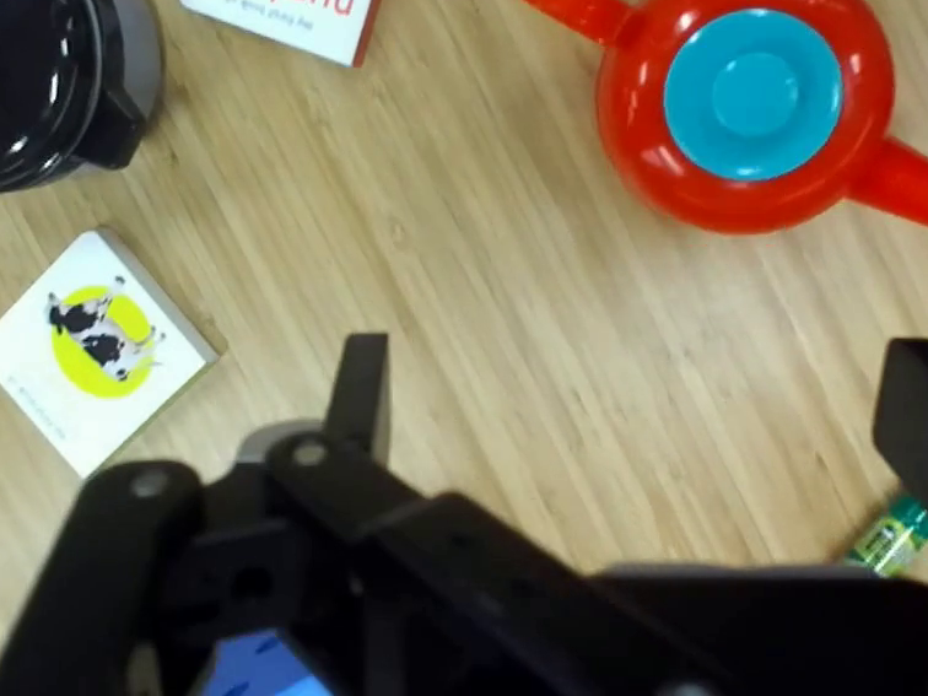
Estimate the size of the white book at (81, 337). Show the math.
True span ≈ 9.1 cm
Endpoints: (33, 285), (152, 415)
Span in the image = √((152 − 33)² + (415 − 285)²) = 176 px
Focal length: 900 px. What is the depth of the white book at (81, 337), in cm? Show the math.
Distance from the camera = focal length × true span ÷ span in the image = 900 × 9.1 ÷ 176 = 46.5 cm
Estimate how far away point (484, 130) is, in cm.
41.2
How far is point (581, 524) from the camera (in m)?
0.43
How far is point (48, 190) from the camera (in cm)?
46.4
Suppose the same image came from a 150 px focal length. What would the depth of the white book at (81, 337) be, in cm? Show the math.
Distance from the camera = focal length × true span ÷ span in the image = 150 × 9.1 ÷ 176 = 7.8 cm
